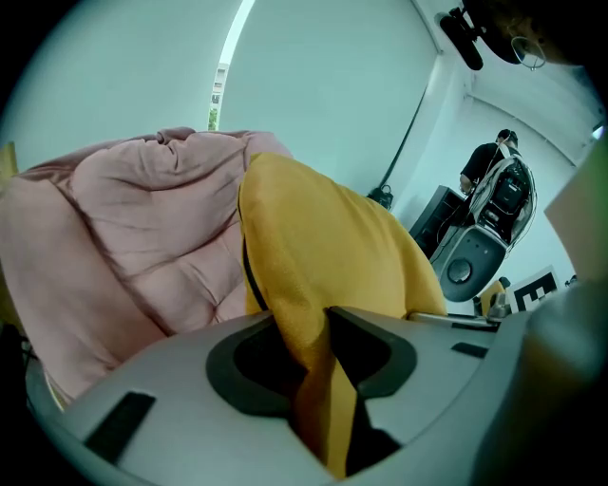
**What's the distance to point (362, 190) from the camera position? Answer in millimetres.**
~1401 millimeters

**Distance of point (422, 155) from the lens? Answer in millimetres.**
~1115 millimeters

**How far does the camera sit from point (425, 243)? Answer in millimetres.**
~1546 millimeters

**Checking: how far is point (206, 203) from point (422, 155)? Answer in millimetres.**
~1844 millimeters

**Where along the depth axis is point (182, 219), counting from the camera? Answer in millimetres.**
~214 millimeters

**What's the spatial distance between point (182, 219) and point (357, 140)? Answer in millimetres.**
~1173 millimeters

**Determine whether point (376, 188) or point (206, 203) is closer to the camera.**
point (206, 203)

